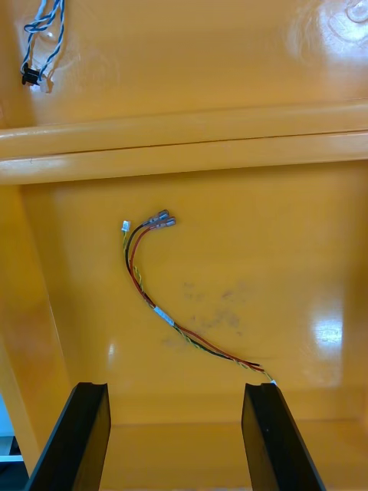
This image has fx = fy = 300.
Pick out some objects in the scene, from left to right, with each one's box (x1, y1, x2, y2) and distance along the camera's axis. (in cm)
yellow plastic bin: [0, 0, 368, 489]; 16.1 cm
blue and white cable: [21, 0, 65, 82]; 19.9 cm
red and black wire harness: [125, 210, 274, 381]; 24.1 cm

